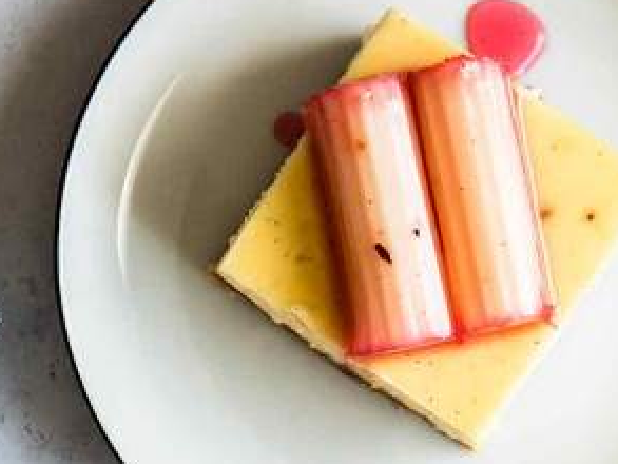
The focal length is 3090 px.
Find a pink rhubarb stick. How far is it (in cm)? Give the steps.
Pixel: (380, 216)
Edges: (355, 83), (406, 349)
Size in the image = √((406 − 355)² + (349 − 83)²) = 271 px
Physical size ≈ 4.8 cm
Distance from the camera = focal length × physical size ÷ size in the image = 3090 × 4.8 ÷ 271 = 54.7 cm
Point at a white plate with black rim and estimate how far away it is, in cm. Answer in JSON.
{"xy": [311, 422], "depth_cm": 56.8}
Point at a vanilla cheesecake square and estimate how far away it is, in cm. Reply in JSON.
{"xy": [462, 368], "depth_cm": 55.5}
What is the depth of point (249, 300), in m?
0.569
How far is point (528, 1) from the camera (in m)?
0.567
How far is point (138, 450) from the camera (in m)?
0.562
